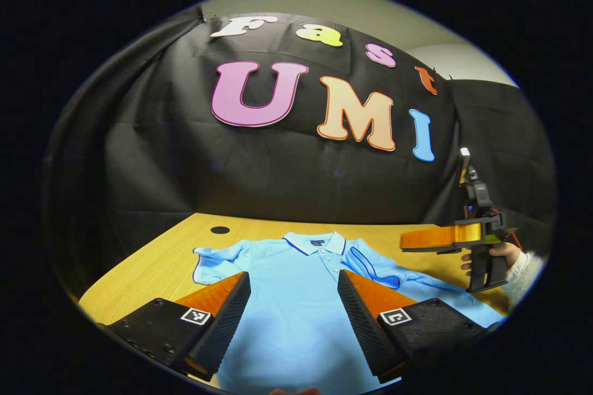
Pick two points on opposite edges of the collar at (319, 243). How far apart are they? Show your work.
True size: about 14.0 cm
Endpoints: (289, 243), (345, 243)
Size in the image = 345 - 289 = 56 px
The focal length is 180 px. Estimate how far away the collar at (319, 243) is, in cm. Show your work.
Distance from the camera = focal length * true size / size in the image = 180 * 14.0 / 56 = 45.0 cm
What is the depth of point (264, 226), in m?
0.526
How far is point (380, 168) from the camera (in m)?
0.588
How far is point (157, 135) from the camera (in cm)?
42.7
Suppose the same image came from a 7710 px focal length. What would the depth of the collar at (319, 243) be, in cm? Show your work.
Distance from the camera = focal length * true size / size in the image = 7710 * 14.0 / 56 = 1927.5 cm
